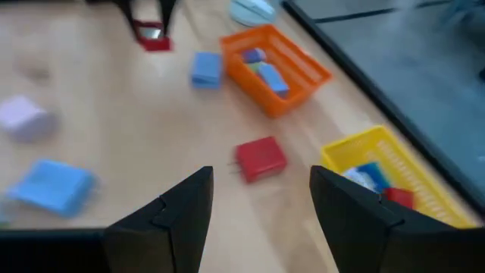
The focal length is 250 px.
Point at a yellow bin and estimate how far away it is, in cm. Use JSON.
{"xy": [373, 146], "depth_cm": 34.6}
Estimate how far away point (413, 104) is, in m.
1.811
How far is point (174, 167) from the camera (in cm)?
31.0
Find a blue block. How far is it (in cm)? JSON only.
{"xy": [56, 185], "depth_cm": 25.0}
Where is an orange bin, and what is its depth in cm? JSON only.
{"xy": [304, 74], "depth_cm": 41.1}
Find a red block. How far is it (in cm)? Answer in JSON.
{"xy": [260, 155], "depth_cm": 31.0}
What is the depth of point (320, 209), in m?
0.094
